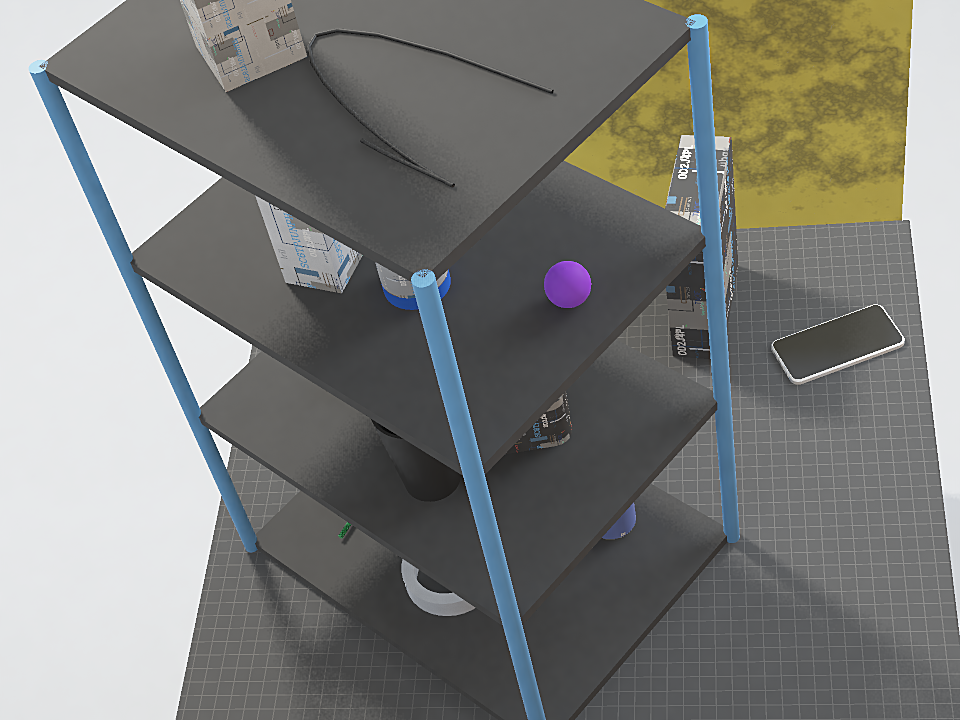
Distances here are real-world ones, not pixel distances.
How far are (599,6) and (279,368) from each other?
0.596 meters

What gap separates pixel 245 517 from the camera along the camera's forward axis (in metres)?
1.891

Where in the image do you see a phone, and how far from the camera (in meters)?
(837, 344), 1.988 meters

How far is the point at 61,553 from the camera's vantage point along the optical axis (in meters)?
3.000

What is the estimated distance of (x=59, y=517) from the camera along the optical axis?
3052mm

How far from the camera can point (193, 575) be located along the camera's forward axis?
2928mm

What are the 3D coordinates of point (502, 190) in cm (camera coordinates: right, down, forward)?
(1.6, -12.1, 123.3)

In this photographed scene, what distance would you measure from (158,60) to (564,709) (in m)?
0.768

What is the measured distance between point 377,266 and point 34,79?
1.052 feet

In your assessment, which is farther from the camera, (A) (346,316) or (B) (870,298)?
(B) (870,298)

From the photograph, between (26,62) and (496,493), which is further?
(26,62)

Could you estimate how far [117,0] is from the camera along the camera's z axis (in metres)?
4.018

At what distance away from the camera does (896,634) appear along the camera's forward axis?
1.747 meters

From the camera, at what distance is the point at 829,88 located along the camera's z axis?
2.170 metres

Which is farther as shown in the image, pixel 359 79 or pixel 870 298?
pixel 870 298

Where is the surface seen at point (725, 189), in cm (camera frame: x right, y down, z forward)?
(27.4, -19.0, 192.2)

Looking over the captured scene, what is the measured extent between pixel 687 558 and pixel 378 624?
0.336 m

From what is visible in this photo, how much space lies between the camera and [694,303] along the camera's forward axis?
1.942 meters
